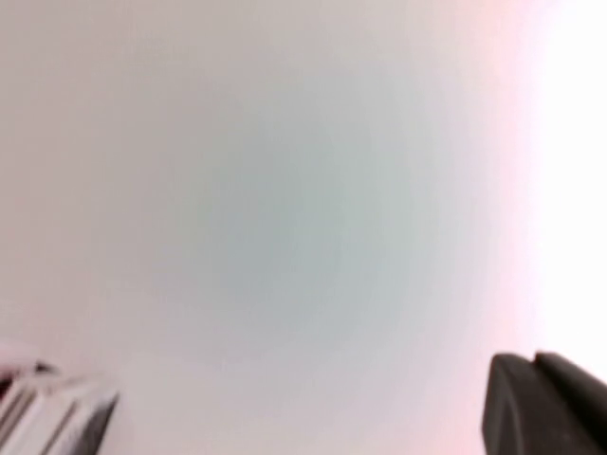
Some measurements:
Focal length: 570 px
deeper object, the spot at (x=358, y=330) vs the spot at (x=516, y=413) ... the spot at (x=358, y=330)
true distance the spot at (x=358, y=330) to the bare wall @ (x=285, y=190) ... 12 cm
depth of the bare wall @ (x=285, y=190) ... 44 cm
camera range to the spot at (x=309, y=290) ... 44 cm
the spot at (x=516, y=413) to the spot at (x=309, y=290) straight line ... 35 cm
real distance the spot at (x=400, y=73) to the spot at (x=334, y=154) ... 8 cm
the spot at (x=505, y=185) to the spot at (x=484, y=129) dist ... 5 cm
